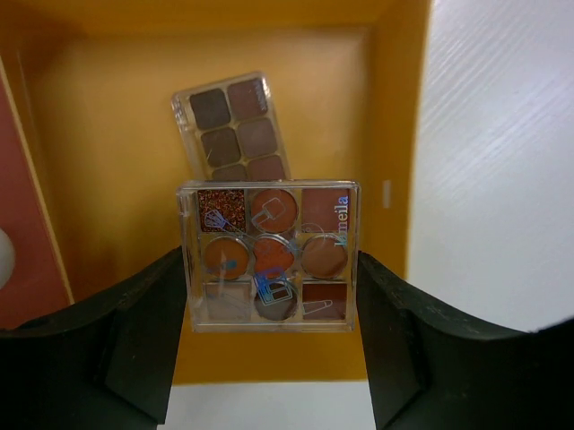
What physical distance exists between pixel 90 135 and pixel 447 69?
0.205 meters

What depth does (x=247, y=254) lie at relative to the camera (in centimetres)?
13.3

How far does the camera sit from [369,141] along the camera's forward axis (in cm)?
20.3

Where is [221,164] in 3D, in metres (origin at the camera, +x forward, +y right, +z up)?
(0.202, -0.040, 0.029)

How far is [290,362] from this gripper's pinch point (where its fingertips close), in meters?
0.072

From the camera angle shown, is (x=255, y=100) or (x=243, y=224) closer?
(x=243, y=224)

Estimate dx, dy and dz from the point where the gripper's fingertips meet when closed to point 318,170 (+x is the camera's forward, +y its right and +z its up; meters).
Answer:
(0.058, 0.024, 0.045)

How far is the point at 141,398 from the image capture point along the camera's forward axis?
0.322 feet

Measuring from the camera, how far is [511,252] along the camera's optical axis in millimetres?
224

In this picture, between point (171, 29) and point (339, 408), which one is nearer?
point (171, 29)

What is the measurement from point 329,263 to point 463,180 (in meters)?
0.125

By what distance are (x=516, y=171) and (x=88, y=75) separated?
0.253m

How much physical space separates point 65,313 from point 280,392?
0.205m

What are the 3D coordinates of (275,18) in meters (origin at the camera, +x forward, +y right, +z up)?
(0.179, -0.007, 0.101)

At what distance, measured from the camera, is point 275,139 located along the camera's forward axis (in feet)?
0.650

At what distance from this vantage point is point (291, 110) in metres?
0.198

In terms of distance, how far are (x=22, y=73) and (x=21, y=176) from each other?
3.18 inches

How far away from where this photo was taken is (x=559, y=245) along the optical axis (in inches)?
8.80

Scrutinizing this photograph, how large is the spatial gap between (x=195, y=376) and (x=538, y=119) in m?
0.240

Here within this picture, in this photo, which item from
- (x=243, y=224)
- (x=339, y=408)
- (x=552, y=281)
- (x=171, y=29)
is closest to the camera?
(x=243, y=224)

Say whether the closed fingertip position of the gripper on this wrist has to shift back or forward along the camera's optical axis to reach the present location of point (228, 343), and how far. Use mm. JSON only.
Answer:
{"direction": "forward", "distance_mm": 58}

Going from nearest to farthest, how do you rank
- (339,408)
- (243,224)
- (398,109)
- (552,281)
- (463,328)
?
(463,328)
(243,224)
(398,109)
(552,281)
(339,408)

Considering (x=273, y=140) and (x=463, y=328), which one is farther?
(x=273, y=140)

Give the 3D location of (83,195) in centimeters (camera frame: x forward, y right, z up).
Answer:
(20.8, -12.3, 1.2)

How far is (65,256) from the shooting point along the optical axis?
0.207 metres

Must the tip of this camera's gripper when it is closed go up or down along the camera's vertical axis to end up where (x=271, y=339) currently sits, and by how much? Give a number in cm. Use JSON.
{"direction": "down", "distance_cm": 5.5}

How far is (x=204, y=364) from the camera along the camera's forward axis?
0.191m
